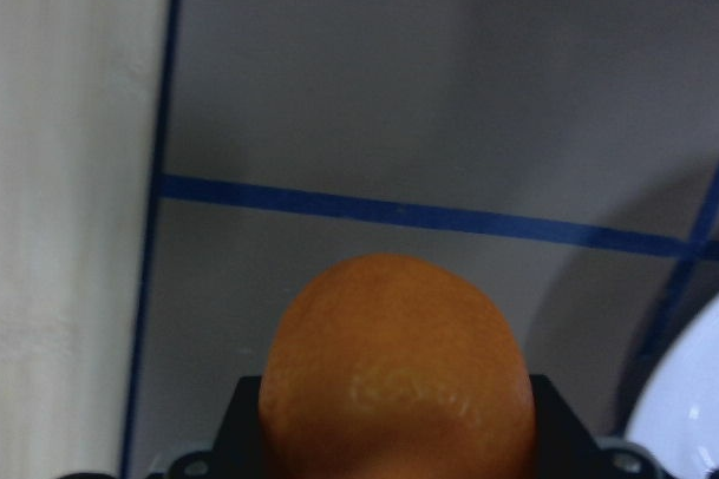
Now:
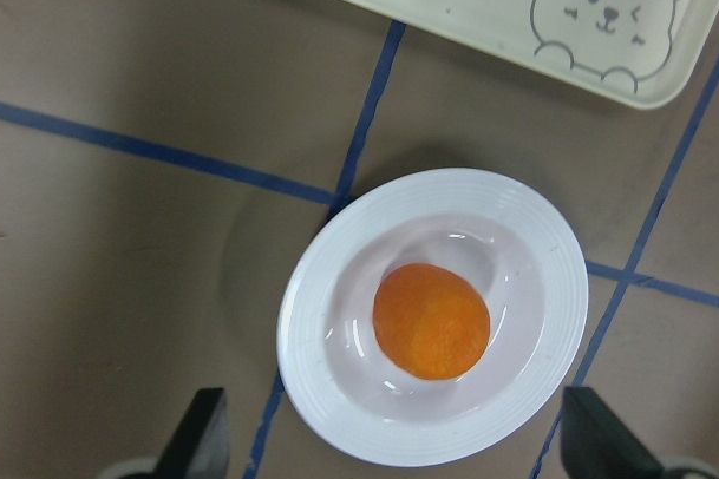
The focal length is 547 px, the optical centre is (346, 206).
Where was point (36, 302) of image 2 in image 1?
hidden
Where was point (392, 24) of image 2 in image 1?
out of view
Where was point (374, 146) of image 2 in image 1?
out of view
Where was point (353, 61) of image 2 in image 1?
out of view
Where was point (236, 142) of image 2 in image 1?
[554, 190]
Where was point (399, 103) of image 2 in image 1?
out of view
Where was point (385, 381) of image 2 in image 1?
out of view
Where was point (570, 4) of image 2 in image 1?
out of view
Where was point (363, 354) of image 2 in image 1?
out of view
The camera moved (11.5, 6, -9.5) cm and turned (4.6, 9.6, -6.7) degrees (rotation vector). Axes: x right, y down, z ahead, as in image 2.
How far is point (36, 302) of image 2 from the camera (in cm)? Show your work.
Match in image 1: hidden, so can't triangulate
Estimated depth ≈ 33.9 cm
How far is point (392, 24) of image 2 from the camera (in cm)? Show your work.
Match in image 1: out of view, so can't triangulate
Estimated depth ≈ 33.9 cm
